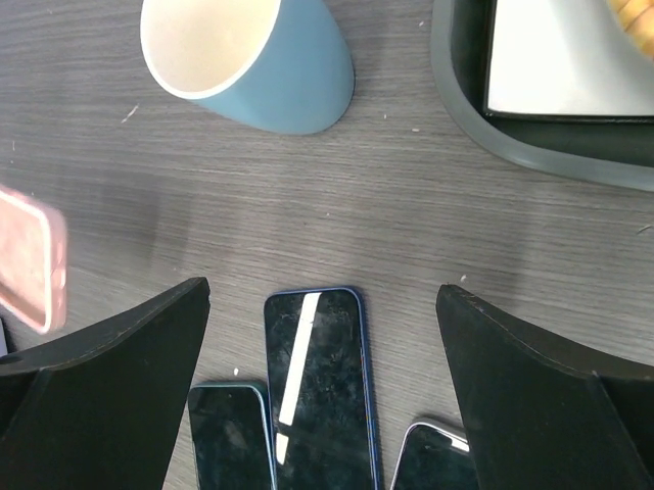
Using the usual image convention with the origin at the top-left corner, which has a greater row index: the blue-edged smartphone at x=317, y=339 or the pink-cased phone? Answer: the blue-edged smartphone
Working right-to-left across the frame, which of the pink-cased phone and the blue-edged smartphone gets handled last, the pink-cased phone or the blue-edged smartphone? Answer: the pink-cased phone
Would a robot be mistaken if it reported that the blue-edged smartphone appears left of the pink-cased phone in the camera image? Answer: yes
